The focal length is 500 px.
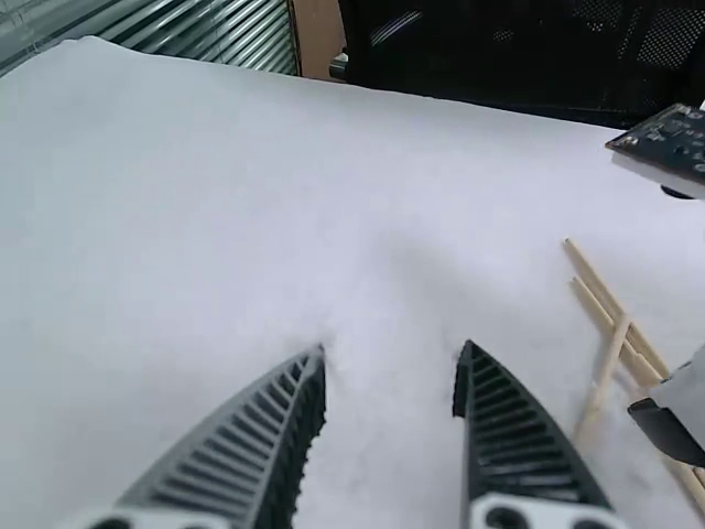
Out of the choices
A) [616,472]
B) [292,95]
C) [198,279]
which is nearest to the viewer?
[616,472]

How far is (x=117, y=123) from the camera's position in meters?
0.356

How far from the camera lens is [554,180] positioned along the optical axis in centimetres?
32.4

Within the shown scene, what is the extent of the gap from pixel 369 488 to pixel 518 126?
26.7 centimetres

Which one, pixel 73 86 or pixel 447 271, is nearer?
pixel 447 271

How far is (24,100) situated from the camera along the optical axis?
38.7cm

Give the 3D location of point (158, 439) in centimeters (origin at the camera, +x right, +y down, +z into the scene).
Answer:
(-7.9, 7.8, 21.7)

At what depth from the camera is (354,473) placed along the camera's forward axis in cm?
21.2

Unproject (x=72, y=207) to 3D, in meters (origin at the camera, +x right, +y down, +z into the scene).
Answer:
(-0.160, -0.030, 0.299)

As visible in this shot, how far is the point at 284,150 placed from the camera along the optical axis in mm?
337

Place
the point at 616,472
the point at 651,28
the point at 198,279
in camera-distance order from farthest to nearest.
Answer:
the point at 651,28, the point at 198,279, the point at 616,472

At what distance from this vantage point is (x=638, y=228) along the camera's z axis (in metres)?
0.300

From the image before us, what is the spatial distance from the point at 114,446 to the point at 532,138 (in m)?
0.313

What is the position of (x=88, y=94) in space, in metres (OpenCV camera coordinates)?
(-0.195, -0.126, 0.389)

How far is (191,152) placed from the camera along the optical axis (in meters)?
0.334

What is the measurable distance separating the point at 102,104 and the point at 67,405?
24.2cm

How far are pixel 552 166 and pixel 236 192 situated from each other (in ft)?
0.678

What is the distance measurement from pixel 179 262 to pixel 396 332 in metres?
0.123

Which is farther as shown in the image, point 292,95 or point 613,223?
point 292,95

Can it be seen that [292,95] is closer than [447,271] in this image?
No

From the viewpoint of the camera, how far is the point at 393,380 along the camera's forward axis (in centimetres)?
23.7

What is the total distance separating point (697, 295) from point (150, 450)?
28.7cm

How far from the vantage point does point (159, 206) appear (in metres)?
0.301
